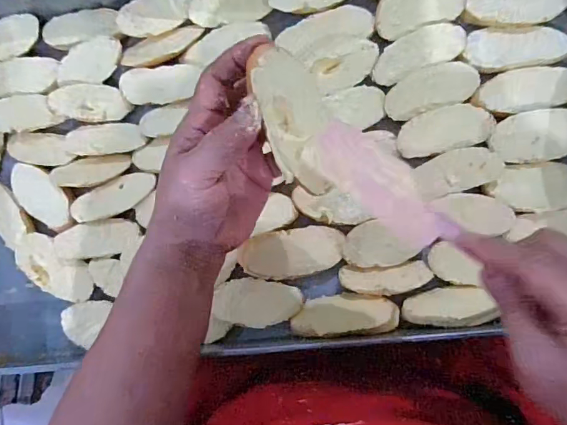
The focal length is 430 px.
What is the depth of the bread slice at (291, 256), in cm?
39.7
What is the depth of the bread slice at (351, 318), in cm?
38.1
